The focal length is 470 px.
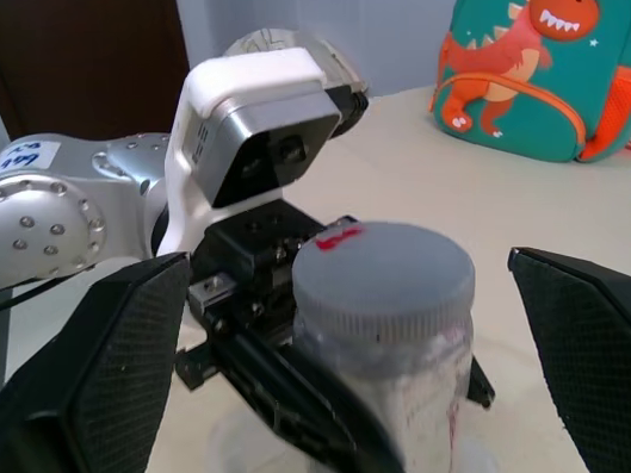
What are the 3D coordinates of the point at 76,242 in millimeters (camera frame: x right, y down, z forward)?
(-111, 3, 218)

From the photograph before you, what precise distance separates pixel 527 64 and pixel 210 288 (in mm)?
530

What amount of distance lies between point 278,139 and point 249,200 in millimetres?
41

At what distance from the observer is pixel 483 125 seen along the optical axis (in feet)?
1.931

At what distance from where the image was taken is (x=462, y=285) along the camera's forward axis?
12.4 cm

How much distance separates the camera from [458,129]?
61.3 centimetres

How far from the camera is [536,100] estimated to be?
1.771ft

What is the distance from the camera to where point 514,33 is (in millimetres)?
560

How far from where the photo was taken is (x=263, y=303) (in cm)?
16.5

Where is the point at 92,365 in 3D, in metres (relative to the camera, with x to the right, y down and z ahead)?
(-0.029, 0.017, 0.061)

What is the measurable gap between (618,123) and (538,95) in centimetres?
8.9

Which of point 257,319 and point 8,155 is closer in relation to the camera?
point 257,319

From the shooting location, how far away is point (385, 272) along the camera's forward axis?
0.128 m

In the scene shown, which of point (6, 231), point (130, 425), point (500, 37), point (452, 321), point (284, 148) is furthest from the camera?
point (500, 37)

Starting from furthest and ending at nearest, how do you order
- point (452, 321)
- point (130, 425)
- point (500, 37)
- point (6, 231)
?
point (500, 37) > point (6, 231) > point (452, 321) > point (130, 425)

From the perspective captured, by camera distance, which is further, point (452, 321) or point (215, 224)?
point (215, 224)

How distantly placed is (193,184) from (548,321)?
0.120 metres

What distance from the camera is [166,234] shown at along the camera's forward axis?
187 millimetres

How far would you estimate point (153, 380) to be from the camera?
0.259 ft

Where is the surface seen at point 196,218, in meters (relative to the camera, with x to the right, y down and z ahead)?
(-0.044, -0.007, 0.174)

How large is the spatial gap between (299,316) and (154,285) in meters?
0.056

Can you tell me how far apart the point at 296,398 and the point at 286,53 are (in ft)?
0.344

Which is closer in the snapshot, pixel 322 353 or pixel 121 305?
pixel 121 305
